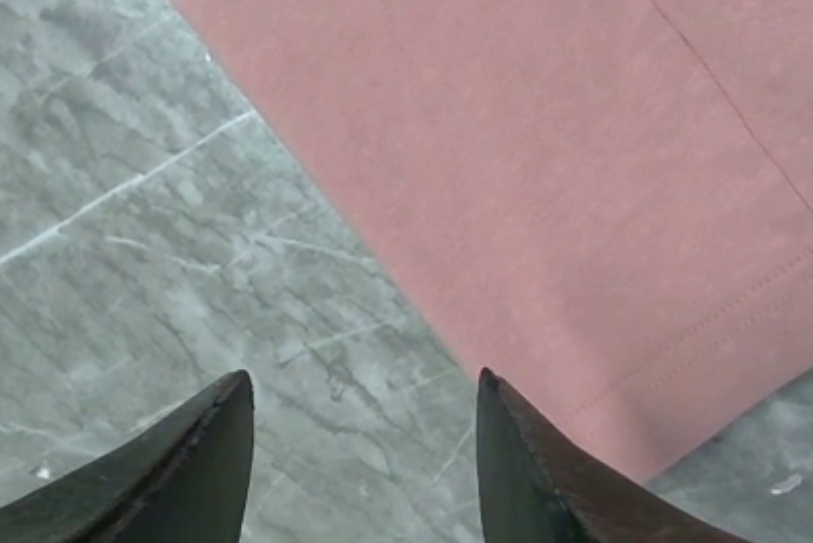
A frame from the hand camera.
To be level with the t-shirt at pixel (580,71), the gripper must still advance 3.9 inches.
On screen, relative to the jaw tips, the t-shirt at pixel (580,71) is higher.
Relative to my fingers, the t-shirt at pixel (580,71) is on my right.
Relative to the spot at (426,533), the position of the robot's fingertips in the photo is higher.
